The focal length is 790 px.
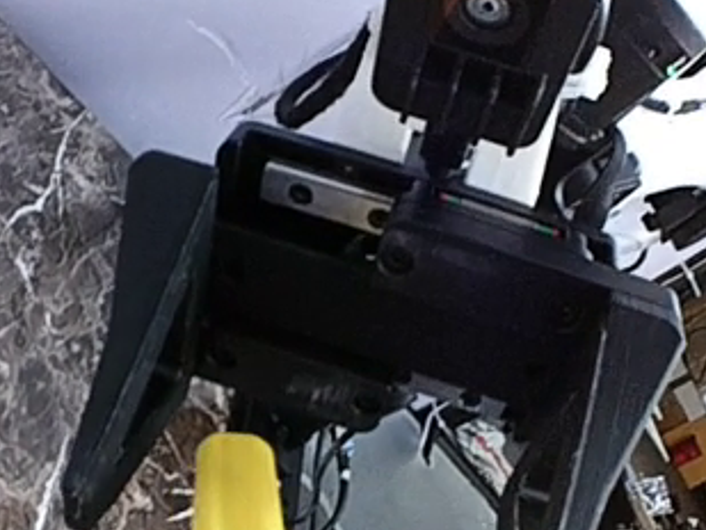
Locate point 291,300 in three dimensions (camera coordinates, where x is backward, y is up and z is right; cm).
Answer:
(-19.6, -0.9, -1.5)

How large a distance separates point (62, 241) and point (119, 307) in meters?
0.416

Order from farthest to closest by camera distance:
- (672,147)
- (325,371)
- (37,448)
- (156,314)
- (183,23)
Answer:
(183,23) > (37,448) > (672,147) > (325,371) > (156,314)

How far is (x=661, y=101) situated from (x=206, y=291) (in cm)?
28.7

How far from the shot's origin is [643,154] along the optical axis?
1.197 ft

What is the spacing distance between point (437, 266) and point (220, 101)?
1.975 feet

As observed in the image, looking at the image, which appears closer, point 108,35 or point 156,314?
point 156,314

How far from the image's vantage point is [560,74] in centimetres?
14.1

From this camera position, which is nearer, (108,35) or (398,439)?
(108,35)

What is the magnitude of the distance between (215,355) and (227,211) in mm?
38

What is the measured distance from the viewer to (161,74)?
723 mm

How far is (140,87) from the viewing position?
72.9 cm

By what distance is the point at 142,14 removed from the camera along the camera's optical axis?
0.692 meters

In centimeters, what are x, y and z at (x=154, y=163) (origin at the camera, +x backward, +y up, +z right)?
(-16.6, 2.2, -4.3)

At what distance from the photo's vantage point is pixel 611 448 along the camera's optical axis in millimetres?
146

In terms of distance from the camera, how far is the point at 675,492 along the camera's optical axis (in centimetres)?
404.0

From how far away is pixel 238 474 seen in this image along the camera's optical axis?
0.140m

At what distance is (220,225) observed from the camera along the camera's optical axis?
19.1 cm

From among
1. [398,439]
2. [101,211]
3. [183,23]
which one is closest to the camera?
[101,211]

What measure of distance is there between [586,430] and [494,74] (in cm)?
7.0

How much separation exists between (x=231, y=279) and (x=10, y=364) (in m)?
0.288

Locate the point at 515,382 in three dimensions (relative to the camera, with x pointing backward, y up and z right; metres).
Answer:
(-0.200, -0.030, 0.043)

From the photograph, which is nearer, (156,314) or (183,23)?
(156,314)
